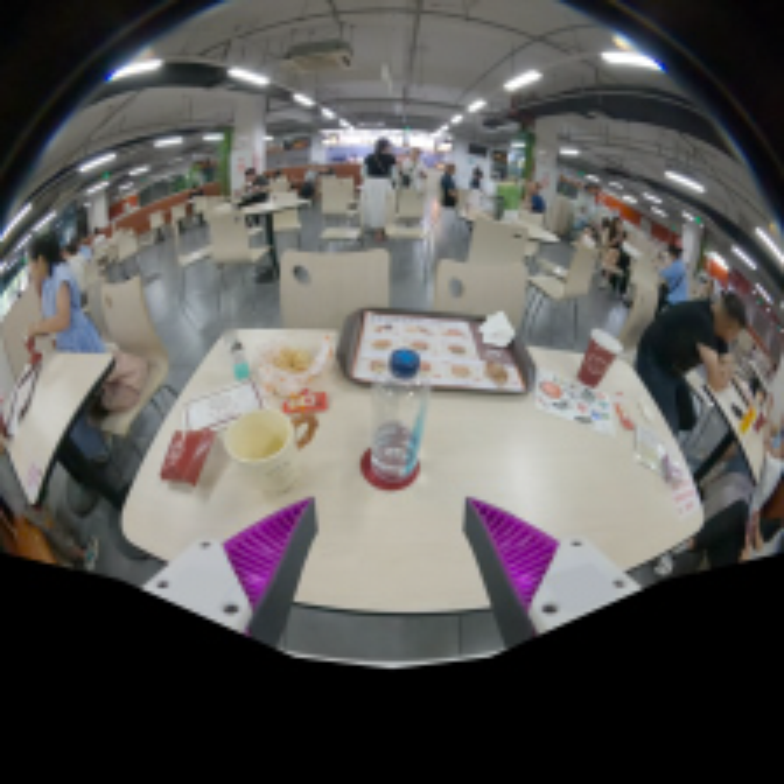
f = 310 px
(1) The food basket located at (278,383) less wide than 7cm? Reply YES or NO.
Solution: NO.
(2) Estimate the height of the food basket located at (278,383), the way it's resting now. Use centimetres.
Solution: 5.8cm.
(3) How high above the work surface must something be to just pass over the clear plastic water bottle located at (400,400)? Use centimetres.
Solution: 20.7cm.
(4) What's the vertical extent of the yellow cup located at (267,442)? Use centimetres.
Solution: 10.0cm.
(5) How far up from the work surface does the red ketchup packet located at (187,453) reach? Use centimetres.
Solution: 4.7cm.
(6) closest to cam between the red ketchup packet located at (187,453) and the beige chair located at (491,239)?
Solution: The red ketchup packet.
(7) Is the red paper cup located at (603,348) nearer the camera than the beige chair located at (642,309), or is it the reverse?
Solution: The red paper cup.
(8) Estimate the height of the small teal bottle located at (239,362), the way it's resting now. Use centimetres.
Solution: 5.9cm.
